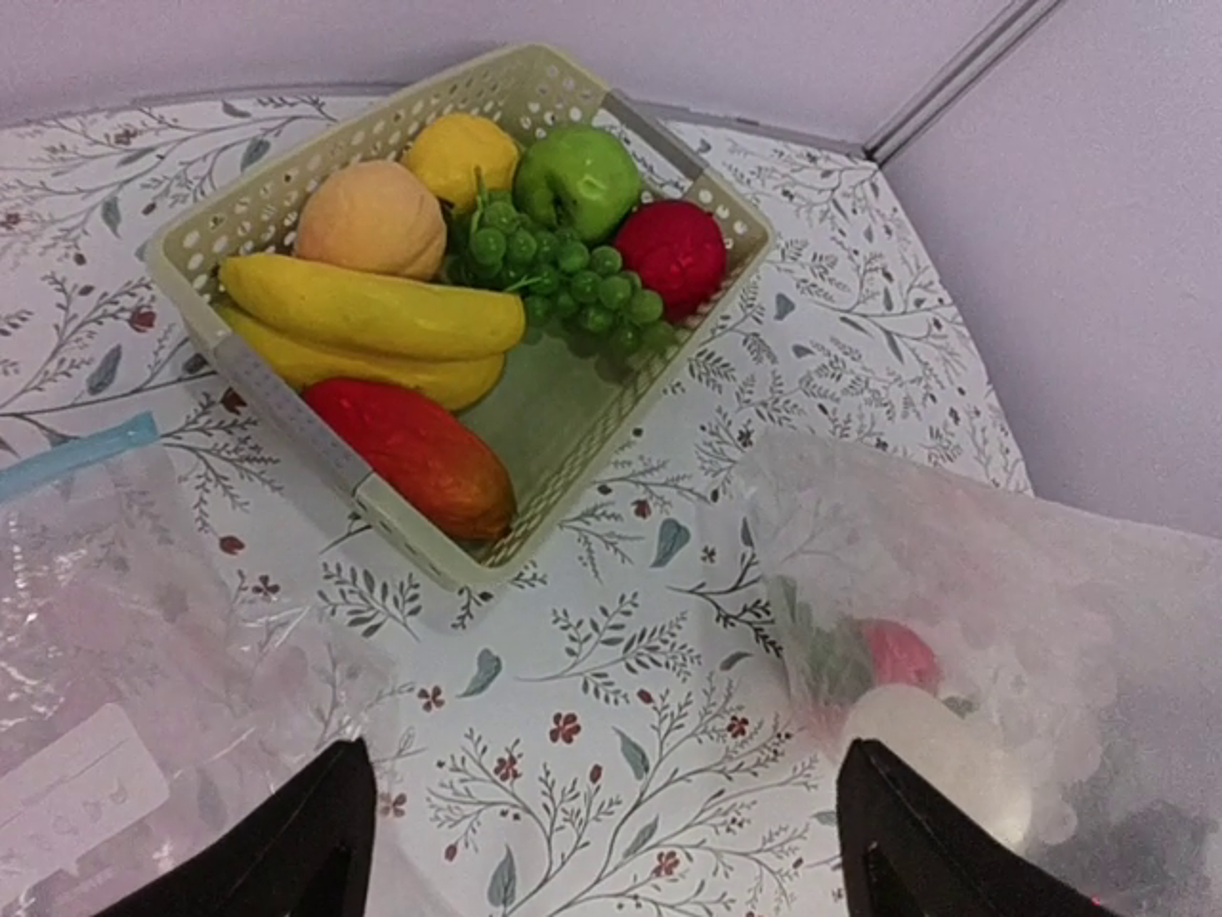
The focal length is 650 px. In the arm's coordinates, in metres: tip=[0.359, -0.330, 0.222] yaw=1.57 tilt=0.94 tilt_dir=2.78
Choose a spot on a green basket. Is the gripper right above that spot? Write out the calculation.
Green basket: pixel (558, 415)
Spot straight below the gripper: (408, 734)
Offset right in the picture ≈ 0.070 m
Offset up in the picture ≈ 0.174 m
Picture right, in the arm's axes = (cos(yaw), sin(yaw)) = (cos(1.57), sin(1.57)) = (0.001, 1.000)
Picture up, in the arm's axes = (-sin(yaw), cos(yaw)) = (-1.000, 0.001)
Move = offset right × picture right + offset up × picture up = 0.070 × (0.001, 1.000) + 0.174 × (-1.000, 0.001) = (-0.174, 0.070) m
New position = tip + move = (0.359, -0.330) + (-0.174, 0.070) = (0.185, -0.260) m
Length of the move = √((-0.174)² + 0.070²) = 0.188 m
Lined up (within 0.02 m)? 0.188 ≥ 0.02, so no
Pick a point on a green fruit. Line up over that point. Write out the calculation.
Green fruit: pixel (579, 180)
Spot straight below the gripper: (408, 734)
Offset right in the picture ≈ 0.053 m
Offset up in the picture ≈ 0.293 m
Picture right, in the arm's axes = (cos(yaw), sin(yaw)) = (cos(1.57), sin(1.57)) = (0.001, 1.000)
Picture up, in the arm's axes = (-sin(yaw), cos(yaw)) = (-1.000, 0.001)
Move = offset right × picture right + offset up × picture up = 0.053 × (0.001, 1.000) + 0.293 × (-1.000, 0.001) = (-0.293, 0.053) m
New position = tip + move = (0.359, -0.330) + (-0.293, 0.053) = (0.066, -0.277) m
Length of the move = √((-0.293)² + 0.053²) = 0.298 m
Lined up before moving (within 0.02 m)? 0.298 ≥ 0.02, so no
